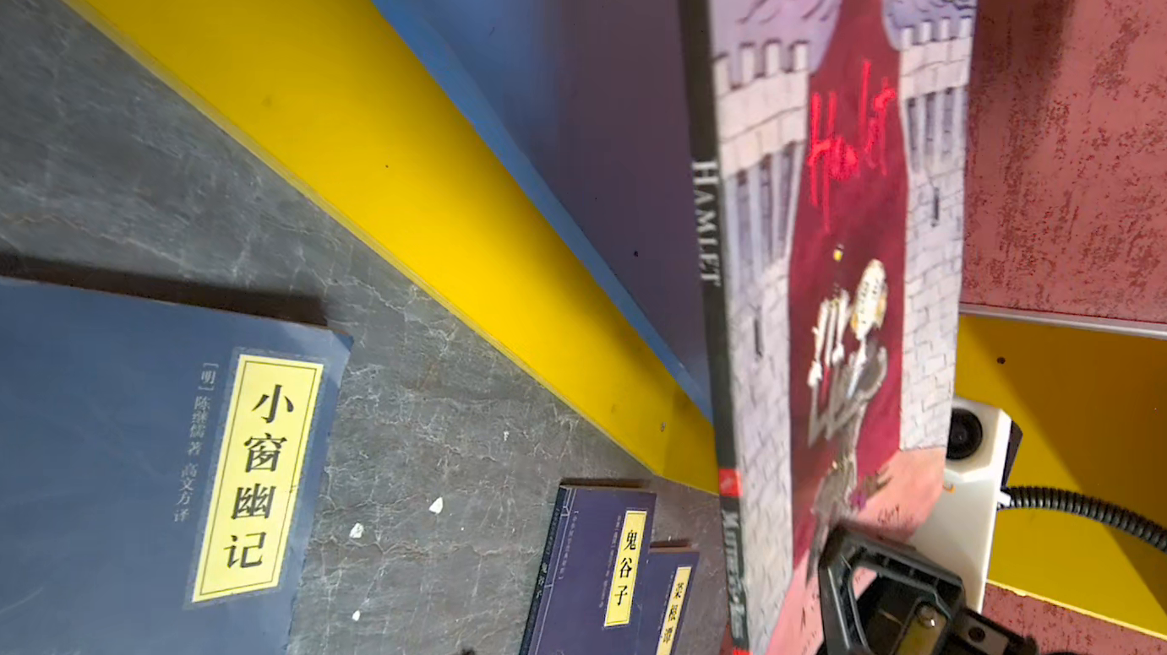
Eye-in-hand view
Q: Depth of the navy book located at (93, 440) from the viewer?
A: 189 mm.
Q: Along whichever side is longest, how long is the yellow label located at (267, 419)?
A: 92 mm.
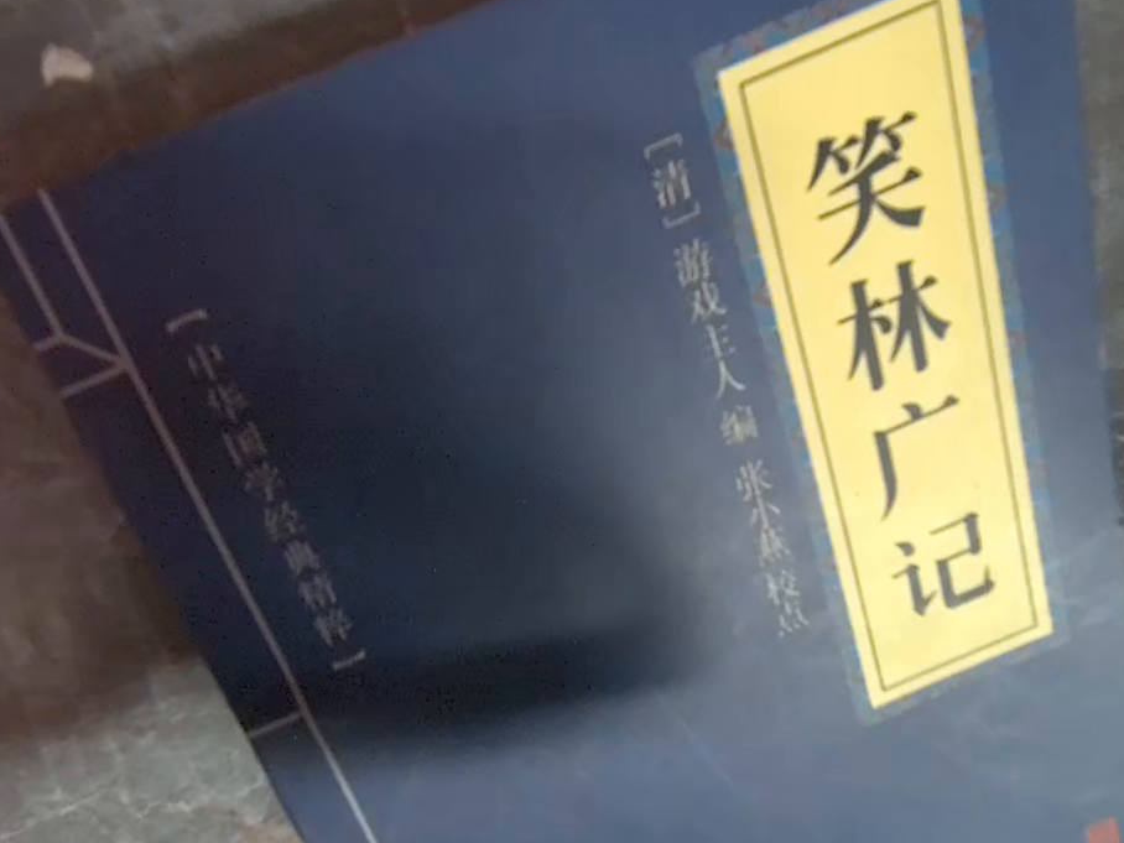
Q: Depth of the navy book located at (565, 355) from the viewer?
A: 108 mm.
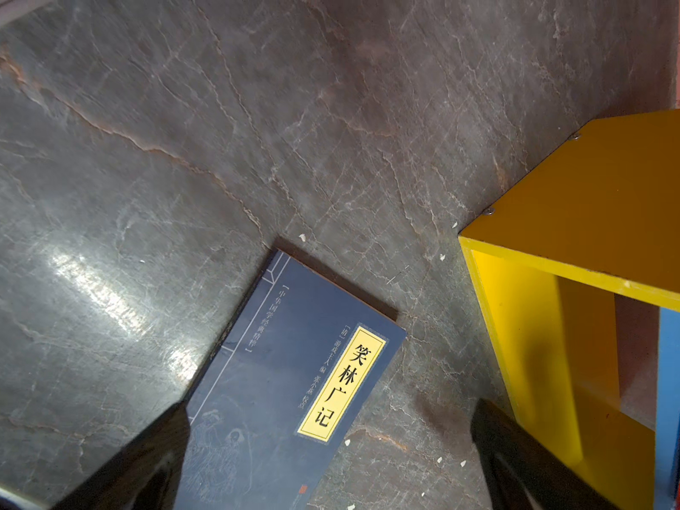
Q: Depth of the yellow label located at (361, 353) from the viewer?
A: 232 mm.
